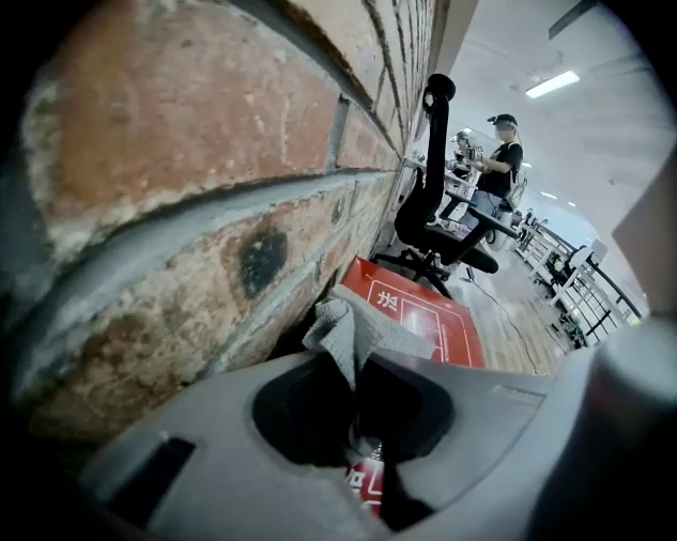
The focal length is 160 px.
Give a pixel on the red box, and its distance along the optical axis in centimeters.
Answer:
[435, 324], 15.7 centimeters

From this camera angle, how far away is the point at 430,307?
0.176 metres

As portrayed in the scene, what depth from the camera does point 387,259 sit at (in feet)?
3.651

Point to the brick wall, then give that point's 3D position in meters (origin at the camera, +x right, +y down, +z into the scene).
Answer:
(211,156), at (-0.032, -0.029, 0.029)

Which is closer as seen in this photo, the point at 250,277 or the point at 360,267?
the point at 250,277

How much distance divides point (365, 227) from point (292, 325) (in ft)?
0.908

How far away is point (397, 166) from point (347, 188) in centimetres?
67.5

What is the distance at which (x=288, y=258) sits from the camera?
0.293 ft

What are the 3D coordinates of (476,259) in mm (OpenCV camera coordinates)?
(659, -51, 630)

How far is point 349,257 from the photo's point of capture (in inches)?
11.53

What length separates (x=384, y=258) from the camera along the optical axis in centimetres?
112.2

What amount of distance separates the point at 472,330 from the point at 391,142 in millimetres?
360

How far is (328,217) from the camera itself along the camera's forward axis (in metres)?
0.124

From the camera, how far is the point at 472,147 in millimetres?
1589

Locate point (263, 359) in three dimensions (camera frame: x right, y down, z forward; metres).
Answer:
(-0.054, 0.065, 0.103)

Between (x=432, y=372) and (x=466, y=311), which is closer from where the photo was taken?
(x=432, y=372)

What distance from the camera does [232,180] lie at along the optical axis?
3.9 cm

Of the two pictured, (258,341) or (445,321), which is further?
(445,321)

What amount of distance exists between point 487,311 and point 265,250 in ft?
5.306

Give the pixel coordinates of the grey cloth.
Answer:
[353, 326]
